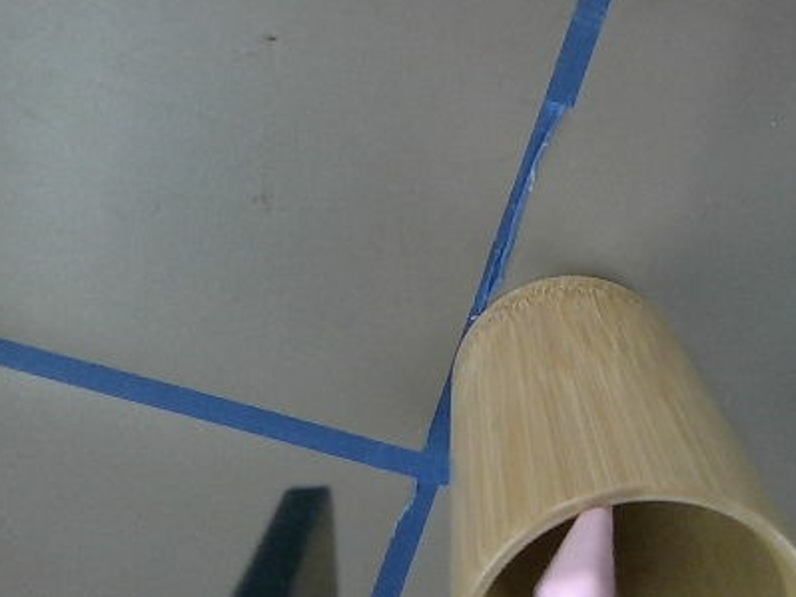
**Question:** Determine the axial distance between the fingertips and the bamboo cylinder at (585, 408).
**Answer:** 0.066 m.

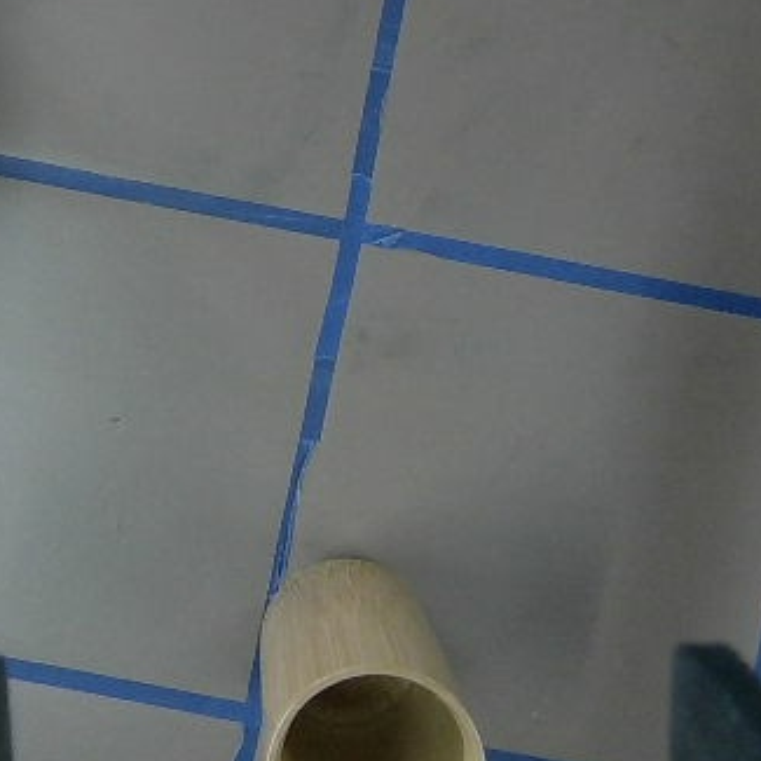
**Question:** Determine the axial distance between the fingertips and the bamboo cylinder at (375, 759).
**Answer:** 0.300 m.

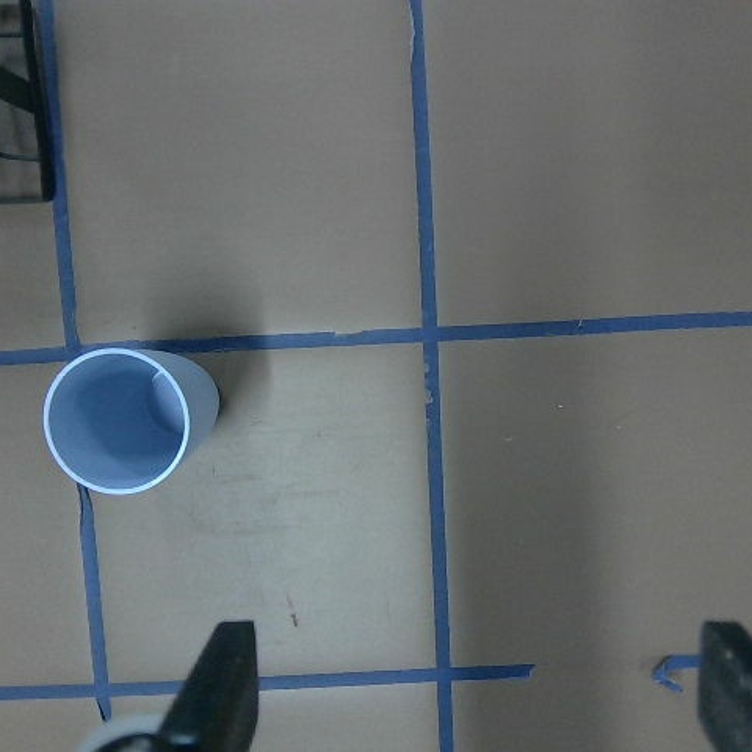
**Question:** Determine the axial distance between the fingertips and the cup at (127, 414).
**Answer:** 0.314 m.

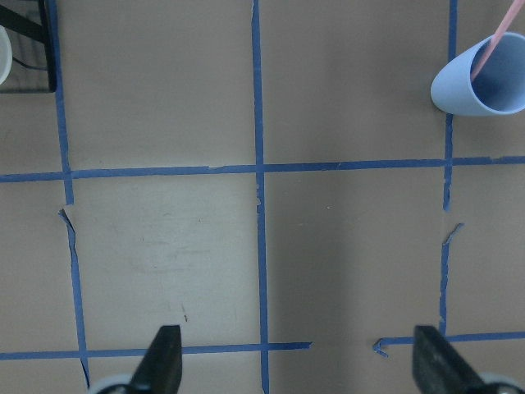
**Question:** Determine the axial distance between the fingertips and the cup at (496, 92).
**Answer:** 0.295 m.

